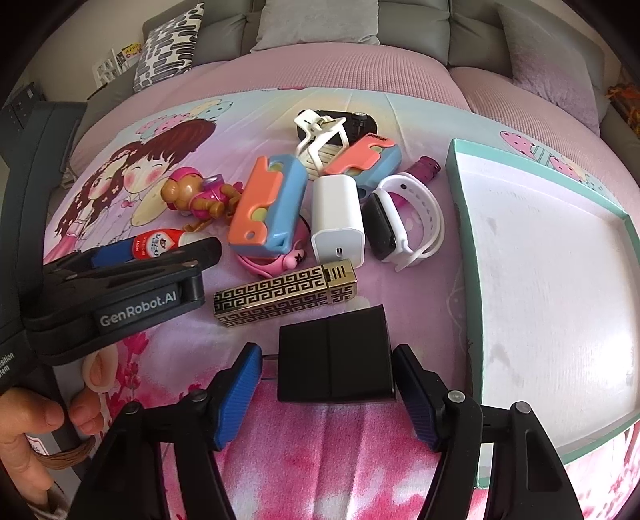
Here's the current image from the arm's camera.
Operator: Checking: how far is the black charger at (x=334, y=353) from my camera right now? Report lengths in cm.
Robot: 10.1 centimetres.
Operator: The point at (x=348, y=215) is how far from the camera? Report lengths in cm.
Robot: 11.9 centimetres.
Operator: What is the depth value of the point at (x=322, y=193)? Report lengths in cm.
Robot: 12.7 centimetres.
Operator: Check which of the point at (x=174, y=373) and the point at (x=490, y=167) is farther from the camera.
Robot: The point at (x=490, y=167).
Operator: Please report how much more distance separates the camera from the point at (x=467, y=150) than from the point at (x=175, y=395). Report lengths in cm.
Robot: 3.6 centimetres.
